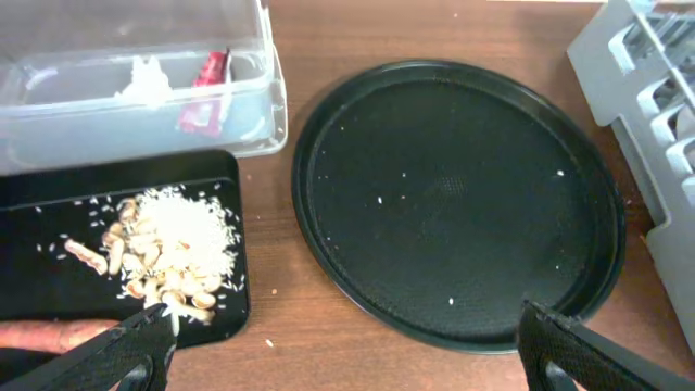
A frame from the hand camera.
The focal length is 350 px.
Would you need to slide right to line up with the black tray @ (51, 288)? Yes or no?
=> no
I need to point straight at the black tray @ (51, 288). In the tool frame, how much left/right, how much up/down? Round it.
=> left by 27 centimeters, down by 14 centimeters
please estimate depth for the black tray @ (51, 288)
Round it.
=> around 32 centimeters
